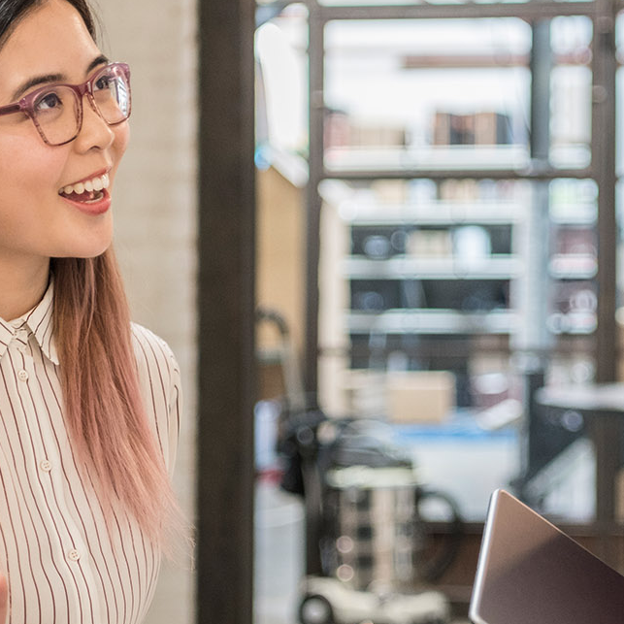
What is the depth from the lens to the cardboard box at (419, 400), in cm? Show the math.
Edge pixels: (384, 397), (454, 397)
Physical size across the view ≈ 35.9 cm
Size in pixels = 454 - 384 = 70 px
Focal length ≈ 1650 px
Depth = focal length · physical size / size in pixels = 1650 · 35.9 / 70 = 846.2 cm
